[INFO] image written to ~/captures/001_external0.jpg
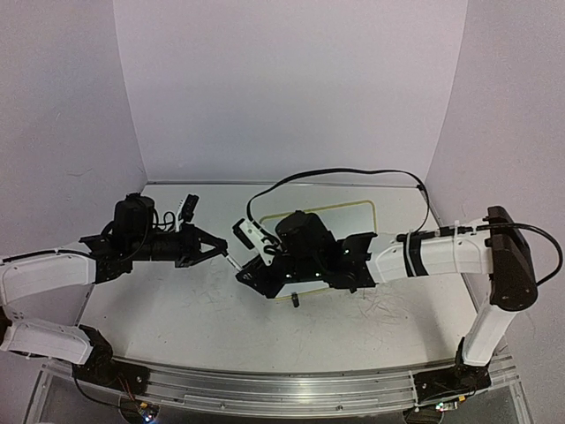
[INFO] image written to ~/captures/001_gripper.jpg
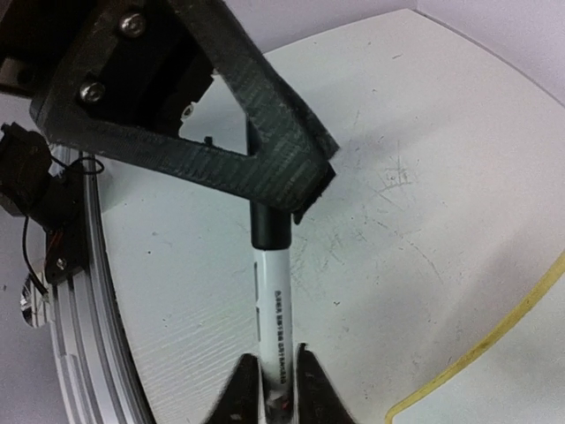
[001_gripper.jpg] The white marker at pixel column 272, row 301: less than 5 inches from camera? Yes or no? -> yes
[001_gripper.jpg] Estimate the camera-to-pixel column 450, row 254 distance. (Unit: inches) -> 10.2 inches
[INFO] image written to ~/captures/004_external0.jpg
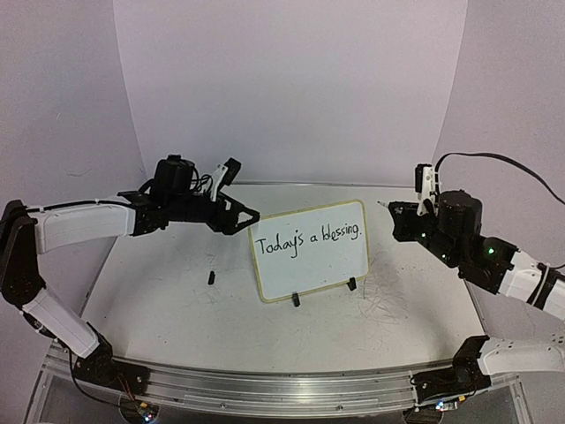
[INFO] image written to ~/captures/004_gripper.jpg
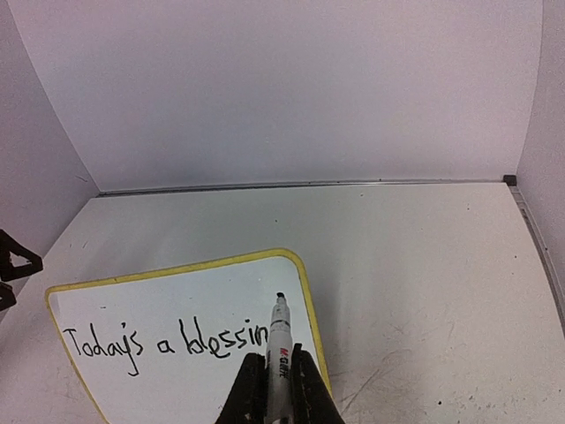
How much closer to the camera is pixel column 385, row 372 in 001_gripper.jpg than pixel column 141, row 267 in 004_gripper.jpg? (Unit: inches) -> 13.1 inches
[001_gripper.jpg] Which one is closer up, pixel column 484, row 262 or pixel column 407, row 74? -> pixel column 484, row 262
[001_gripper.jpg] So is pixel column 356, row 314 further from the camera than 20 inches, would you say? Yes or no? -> no
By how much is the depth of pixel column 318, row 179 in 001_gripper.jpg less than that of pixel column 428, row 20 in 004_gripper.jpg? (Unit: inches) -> 12.3 inches
